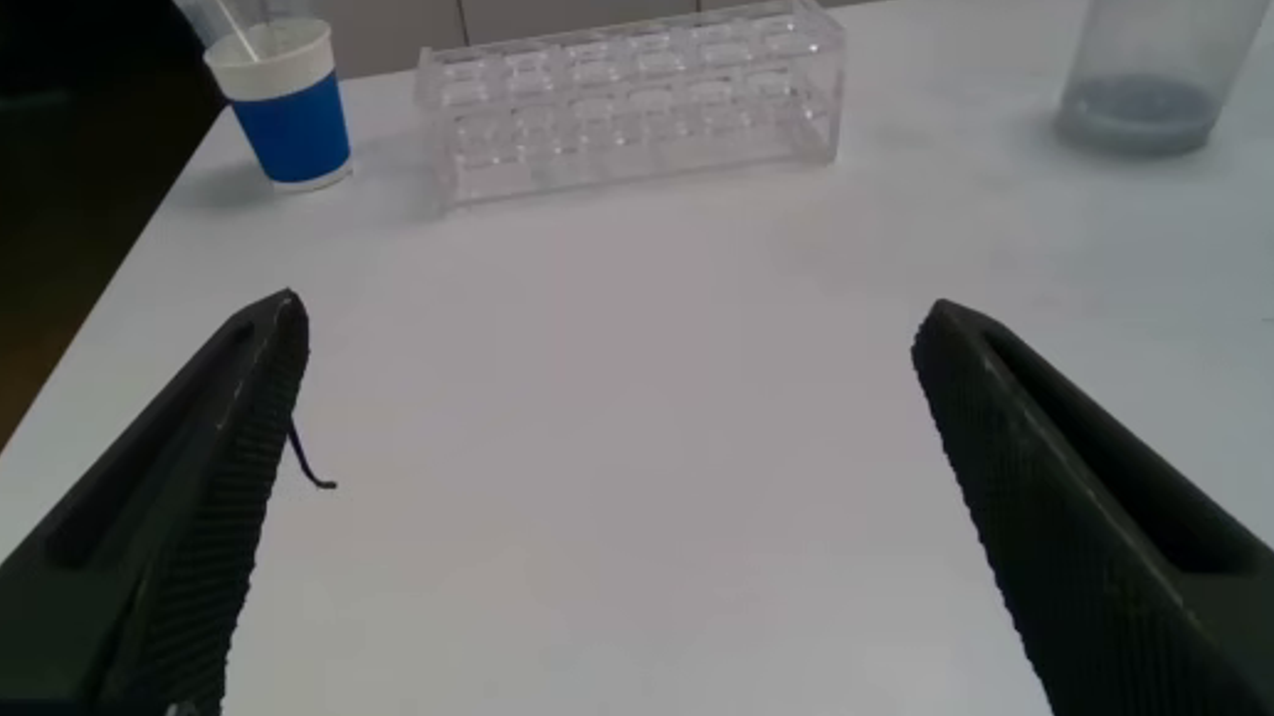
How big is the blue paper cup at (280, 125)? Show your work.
Actual size ≈ 10.0 cm
Edges: (264, 28), (292, 191)
Size in the image = √((292 − 264)² + (191 − 28)²) = 165 px
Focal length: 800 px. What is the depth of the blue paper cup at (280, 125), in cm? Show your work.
Depth = focal length × actual size / size in the image = 800 × 10.0 / 165 = 48.5 cm
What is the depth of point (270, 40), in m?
0.491
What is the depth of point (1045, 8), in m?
0.582
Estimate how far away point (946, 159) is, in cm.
45.1
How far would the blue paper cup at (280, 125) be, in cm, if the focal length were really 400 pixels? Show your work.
Depth = focal length × actual size / size in the image = 400 × 10.0 / 165 = 24.2 cm
